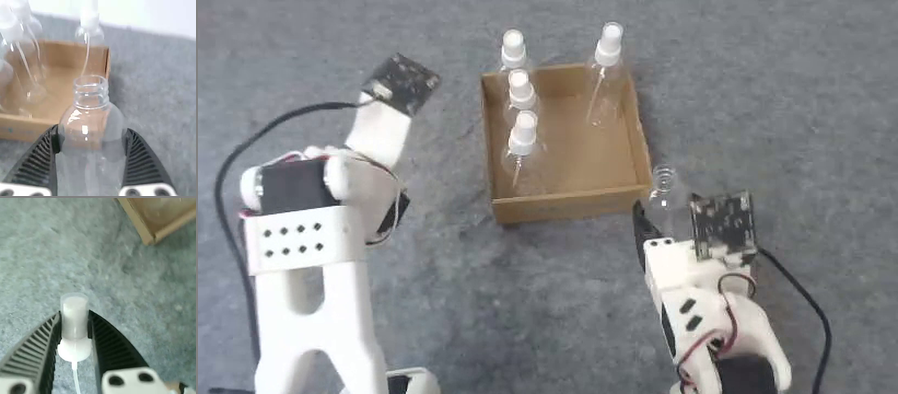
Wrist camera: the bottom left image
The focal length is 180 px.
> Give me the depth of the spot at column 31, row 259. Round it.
23 centimetres
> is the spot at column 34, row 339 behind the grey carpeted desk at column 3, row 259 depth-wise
no
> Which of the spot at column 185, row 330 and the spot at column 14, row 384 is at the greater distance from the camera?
the spot at column 185, row 330
